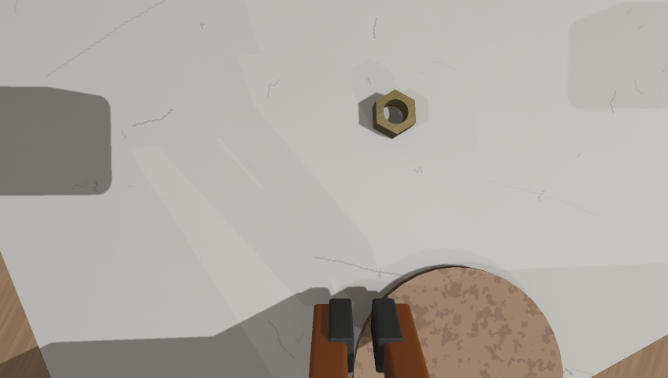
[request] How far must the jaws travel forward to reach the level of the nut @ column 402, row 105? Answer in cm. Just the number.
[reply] 4.4
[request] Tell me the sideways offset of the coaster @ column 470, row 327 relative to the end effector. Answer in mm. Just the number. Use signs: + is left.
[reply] -44
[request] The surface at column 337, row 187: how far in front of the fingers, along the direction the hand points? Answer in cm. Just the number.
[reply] 3.0
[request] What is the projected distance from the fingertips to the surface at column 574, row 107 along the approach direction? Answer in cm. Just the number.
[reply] 5.4
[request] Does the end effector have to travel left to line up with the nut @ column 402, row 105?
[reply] no
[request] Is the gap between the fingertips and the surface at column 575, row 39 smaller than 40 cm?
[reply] yes
